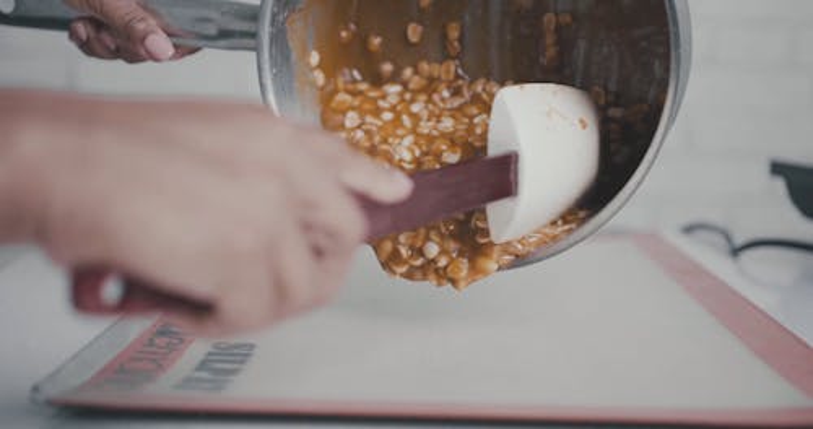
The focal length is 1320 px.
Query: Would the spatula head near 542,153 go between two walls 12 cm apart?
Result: Yep.
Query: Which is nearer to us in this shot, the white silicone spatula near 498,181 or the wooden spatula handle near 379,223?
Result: The wooden spatula handle.
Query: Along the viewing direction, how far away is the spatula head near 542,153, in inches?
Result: 23.8 in.
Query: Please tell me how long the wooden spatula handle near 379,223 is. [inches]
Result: 6.7 in.
